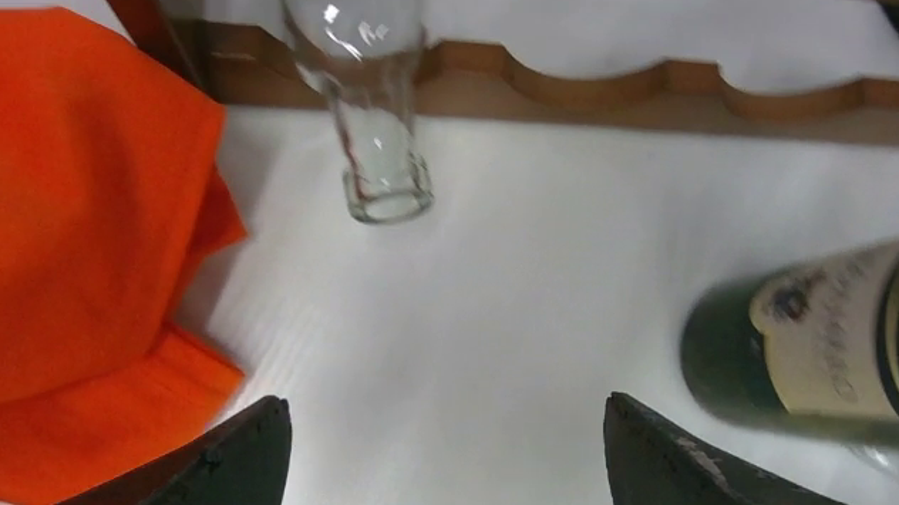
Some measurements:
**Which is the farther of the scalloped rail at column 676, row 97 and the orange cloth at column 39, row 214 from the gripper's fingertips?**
scalloped rail

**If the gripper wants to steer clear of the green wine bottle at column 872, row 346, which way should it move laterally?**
left

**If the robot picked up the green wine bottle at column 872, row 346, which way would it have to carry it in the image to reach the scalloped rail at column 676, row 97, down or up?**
up

